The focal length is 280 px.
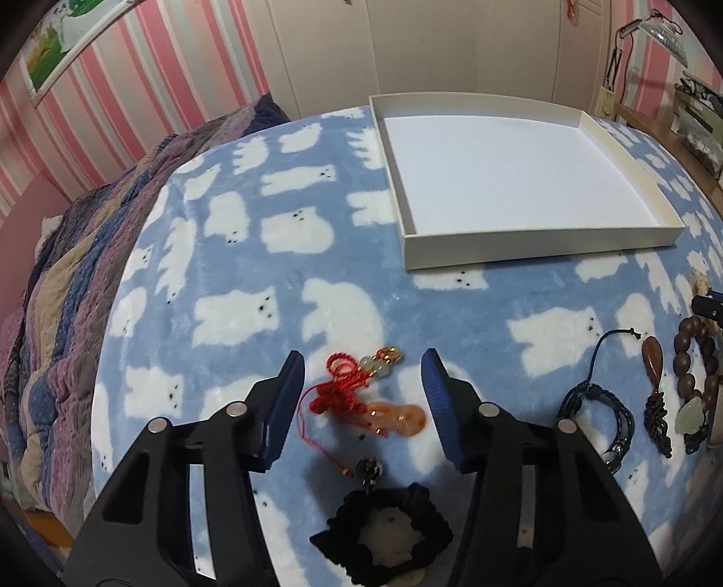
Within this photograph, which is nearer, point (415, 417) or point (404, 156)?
point (415, 417)

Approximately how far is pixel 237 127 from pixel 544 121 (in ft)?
3.392

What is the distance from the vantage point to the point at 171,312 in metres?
0.191

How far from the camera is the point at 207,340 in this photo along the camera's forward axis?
17.4 cm

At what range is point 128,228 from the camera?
667 mm

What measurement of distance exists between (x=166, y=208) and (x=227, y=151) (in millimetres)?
114

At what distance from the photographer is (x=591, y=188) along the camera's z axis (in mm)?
209

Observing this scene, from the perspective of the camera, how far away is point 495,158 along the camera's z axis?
241 mm

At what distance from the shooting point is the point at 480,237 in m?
0.154

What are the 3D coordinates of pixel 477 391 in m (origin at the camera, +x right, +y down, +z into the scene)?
(0.065, 0.057, 0.138)

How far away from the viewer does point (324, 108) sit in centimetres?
89.5

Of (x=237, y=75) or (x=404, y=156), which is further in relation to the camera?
(x=237, y=75)

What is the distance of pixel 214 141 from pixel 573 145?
110.3 cm

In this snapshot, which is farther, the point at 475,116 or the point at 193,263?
the point at 475,116

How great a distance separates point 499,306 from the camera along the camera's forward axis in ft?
0.532

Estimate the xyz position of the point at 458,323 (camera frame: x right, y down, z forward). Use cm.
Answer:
(5.9, 2.2, 16.1)

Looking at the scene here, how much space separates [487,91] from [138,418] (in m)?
1.343

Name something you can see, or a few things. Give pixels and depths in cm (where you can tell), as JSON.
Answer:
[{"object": "bead bracelet", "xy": [697, 361]}, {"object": "tray", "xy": [542, 245], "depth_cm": 16.0}, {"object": "blanket", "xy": [252, 270], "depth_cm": 19.9}, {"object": "striped wall", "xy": [149, 76]}]
